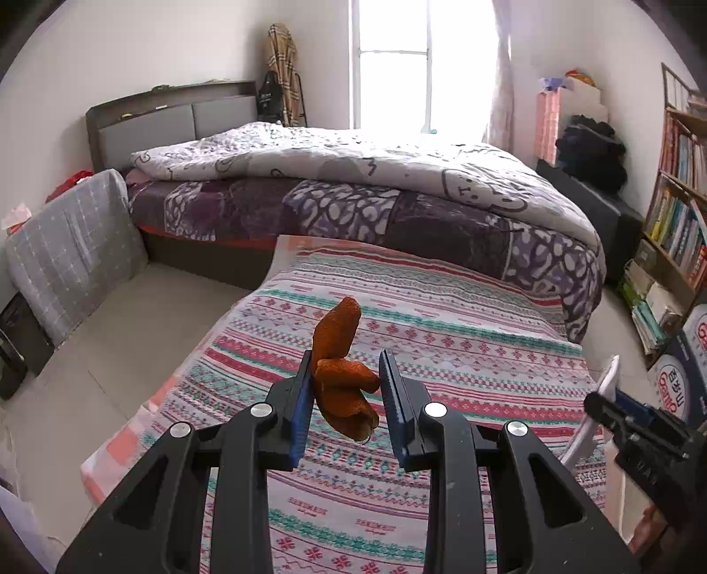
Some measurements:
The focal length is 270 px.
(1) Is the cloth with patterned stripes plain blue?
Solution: No, it's white, red and green.
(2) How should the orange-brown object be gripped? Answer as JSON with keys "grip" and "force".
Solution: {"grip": "from both sides", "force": "gentle"}
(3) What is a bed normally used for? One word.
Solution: Sleeping
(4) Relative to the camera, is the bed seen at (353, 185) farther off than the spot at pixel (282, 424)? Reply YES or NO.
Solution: YES.
